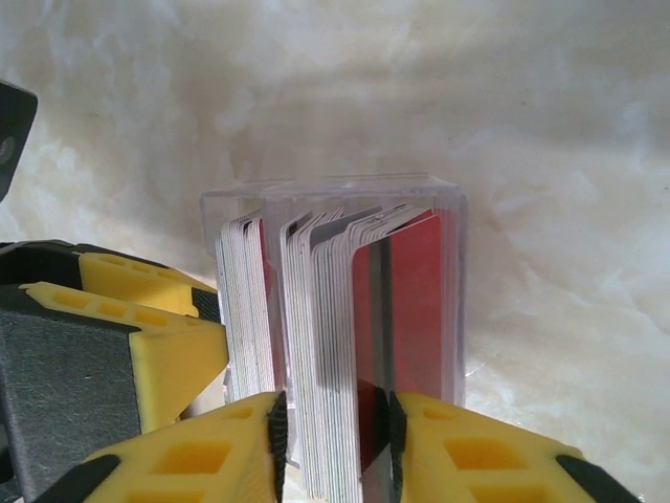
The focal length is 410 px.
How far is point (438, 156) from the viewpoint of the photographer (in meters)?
0.158

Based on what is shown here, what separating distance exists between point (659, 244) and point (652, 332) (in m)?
0.031

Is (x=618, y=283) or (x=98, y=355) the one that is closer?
(x=98, y=355)

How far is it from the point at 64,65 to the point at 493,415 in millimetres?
293

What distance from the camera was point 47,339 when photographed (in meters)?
0.108

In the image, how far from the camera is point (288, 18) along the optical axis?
0.172 metres

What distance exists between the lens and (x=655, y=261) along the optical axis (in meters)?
0.136

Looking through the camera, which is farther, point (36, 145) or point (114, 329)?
point (36, 145)

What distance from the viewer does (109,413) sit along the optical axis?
117 mm

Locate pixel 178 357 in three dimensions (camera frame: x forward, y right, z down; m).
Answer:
(0.127, -0.049, 0.032)

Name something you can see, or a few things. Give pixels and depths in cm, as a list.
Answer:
- credit cards (314, 314): 11.2 cm

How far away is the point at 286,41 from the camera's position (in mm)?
175

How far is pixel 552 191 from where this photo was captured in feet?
0.474

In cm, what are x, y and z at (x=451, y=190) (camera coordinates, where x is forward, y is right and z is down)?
(15.4, 4.3, -2.5)

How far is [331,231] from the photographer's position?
113 mm

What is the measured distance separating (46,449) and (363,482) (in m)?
0.089

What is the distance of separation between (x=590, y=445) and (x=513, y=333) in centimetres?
5.1

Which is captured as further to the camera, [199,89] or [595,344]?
[199,89]
